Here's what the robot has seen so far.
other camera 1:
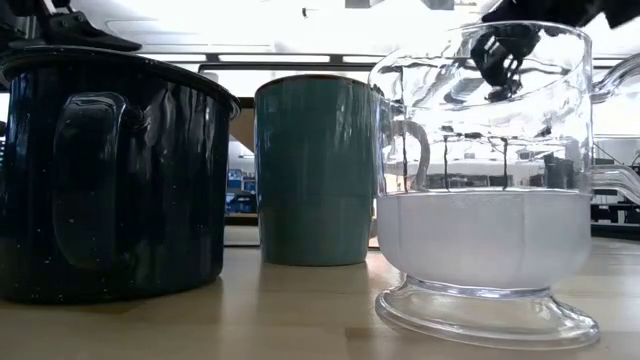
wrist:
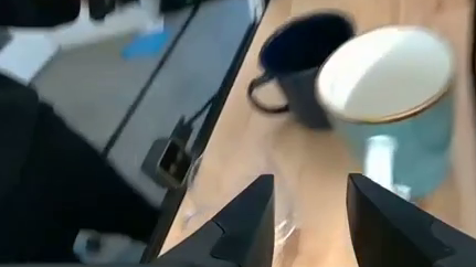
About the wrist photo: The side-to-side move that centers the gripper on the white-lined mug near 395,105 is 2.4 in to the right.
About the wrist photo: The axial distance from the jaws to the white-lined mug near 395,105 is 4.7 in.
